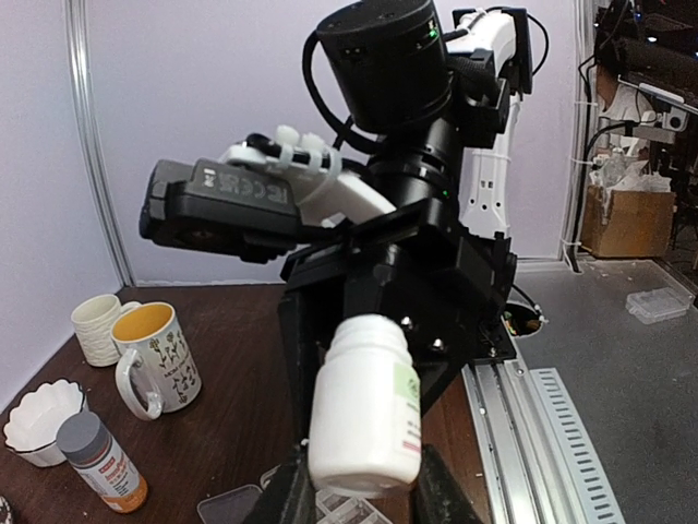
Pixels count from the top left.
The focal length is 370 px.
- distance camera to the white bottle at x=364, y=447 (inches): 3
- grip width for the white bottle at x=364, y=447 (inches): 1
